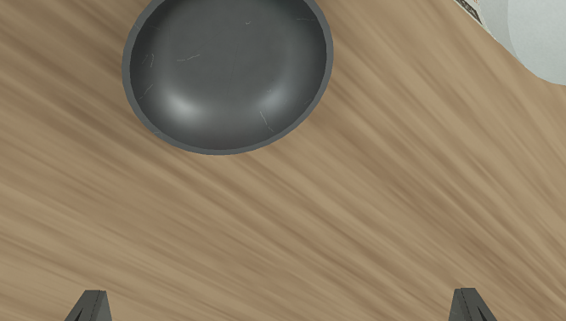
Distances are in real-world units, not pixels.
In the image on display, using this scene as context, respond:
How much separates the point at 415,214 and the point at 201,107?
154 mm

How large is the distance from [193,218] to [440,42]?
0.15m

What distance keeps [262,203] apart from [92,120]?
9.9 centimetres

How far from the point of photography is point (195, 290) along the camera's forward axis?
0.36 meters

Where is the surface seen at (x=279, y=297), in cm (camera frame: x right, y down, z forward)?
(-0.2, 8.3, 38.0)

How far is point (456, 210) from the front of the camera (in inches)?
14.62

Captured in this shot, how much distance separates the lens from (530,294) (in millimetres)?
450

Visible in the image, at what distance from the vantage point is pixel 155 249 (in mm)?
330

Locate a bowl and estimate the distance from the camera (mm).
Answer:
(227, 60), 266 mm

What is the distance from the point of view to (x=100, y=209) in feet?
1.00

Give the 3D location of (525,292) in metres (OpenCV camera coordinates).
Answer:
(0.175, 0.095, 0.447)

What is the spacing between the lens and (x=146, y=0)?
24.5 centimetres

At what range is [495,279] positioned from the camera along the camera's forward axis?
0.43m

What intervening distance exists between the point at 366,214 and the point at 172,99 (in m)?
0.14

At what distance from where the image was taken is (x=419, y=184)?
0.35 m
